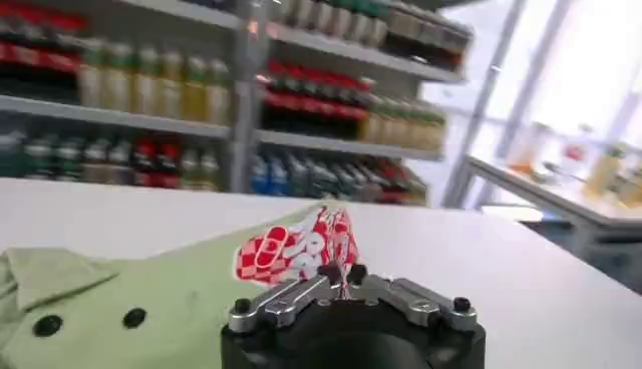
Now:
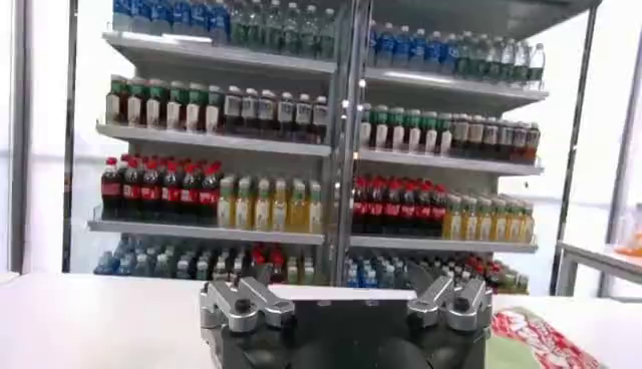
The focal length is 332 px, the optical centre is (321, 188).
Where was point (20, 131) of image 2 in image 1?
out of view
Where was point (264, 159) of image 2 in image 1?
[150, 21]
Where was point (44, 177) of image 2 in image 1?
out of view
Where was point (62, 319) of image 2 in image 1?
out of view
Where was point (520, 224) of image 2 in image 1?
[433, 133]
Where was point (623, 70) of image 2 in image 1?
out of view
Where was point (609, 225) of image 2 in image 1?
[504, 140]
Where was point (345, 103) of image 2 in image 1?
out of view
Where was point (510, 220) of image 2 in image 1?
[425, 128]
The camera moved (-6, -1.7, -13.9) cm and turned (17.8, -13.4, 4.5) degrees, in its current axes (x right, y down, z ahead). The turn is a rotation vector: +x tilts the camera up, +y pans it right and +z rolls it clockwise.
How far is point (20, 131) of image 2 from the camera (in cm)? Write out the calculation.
Same point in image 1: out of view, so can't triangulate
Estimated depth ≈ 167.1 cm
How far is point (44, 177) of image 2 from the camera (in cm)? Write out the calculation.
Same point in image 1: out of view, so can't triangulate
Estimated depth ≈ 173.8 cm
